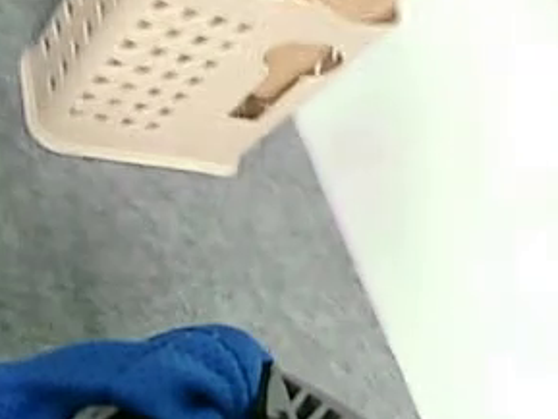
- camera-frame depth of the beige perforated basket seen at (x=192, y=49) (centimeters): 43.3
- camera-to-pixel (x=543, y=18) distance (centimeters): 51.1
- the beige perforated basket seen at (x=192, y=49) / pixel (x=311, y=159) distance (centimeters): 20.0
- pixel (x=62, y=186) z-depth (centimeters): 47.3
